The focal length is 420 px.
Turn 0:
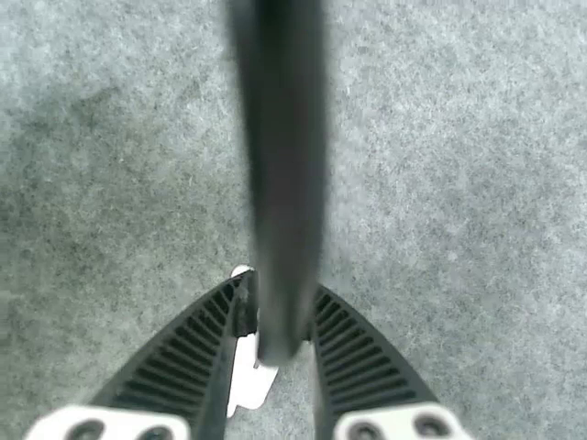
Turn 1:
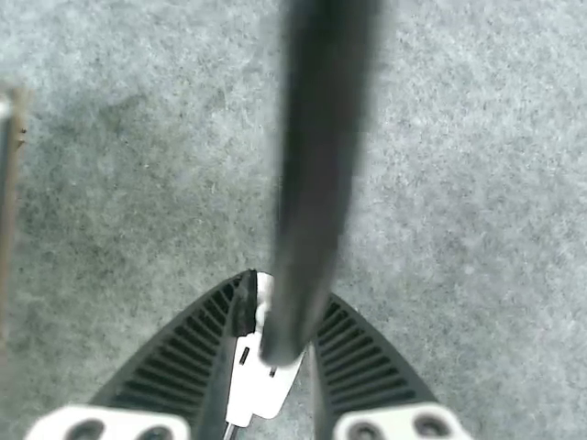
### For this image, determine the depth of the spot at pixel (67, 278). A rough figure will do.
17 cm

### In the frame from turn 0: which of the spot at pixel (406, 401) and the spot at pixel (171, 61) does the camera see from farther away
The spot at pixel (171, 61)

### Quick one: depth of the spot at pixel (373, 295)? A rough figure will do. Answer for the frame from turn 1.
19 cm

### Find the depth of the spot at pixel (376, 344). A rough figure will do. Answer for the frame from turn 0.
10 cm

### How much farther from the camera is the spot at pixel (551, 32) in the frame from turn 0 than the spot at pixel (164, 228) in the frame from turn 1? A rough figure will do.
4 cm

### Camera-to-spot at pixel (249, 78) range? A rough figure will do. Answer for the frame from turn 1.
19 cm

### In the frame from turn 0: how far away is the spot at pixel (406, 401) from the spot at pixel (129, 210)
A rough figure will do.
14 cm

